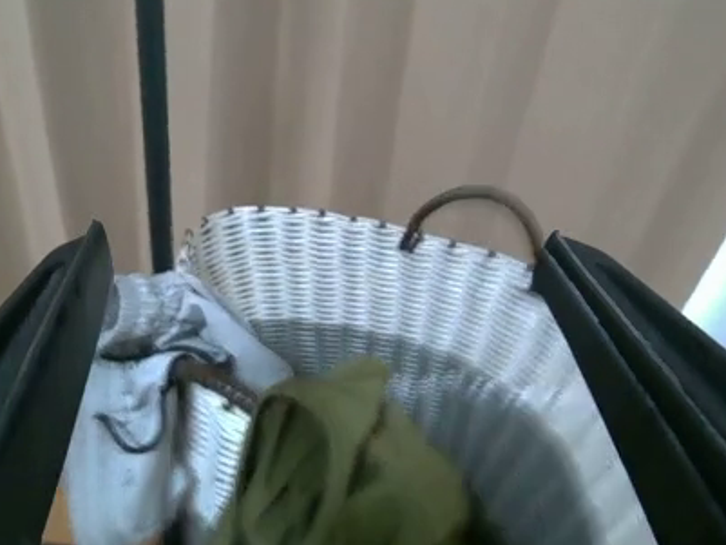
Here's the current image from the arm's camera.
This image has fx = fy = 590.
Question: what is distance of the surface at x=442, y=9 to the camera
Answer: It's roughly 0.748m from the lens.

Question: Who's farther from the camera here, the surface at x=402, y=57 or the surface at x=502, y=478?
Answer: Looks like the surface at x=402, y=57.

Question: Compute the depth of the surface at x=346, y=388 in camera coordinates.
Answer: Depth: 0.342m.

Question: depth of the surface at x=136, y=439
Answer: Somewhere near 0.393m.

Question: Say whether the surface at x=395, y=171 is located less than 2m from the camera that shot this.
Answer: yes

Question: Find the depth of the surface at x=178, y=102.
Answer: 0.734m from the camera.

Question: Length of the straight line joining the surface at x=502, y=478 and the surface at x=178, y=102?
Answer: Close to 0.587m.

